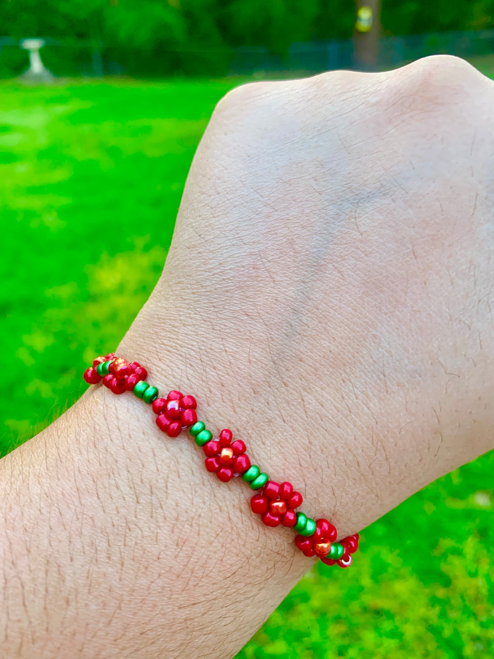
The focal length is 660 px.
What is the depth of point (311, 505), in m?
0.13
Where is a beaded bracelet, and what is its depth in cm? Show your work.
Position in the image: (228, 459)
Opposite edges: (101, 356), (350, 562)
Apparent size = √((350 − 101)² + (562 − 356)²) = 323 px
Actual size ≈ 6.0 cm
Depth = focal length × actual size ÷ apparent size = 660 × 6.0 ÷ 323 = 12.3 cm
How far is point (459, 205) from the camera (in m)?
0.13
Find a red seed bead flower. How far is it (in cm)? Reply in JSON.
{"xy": [226, 456], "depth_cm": 12.0}
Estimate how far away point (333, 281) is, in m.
0.13
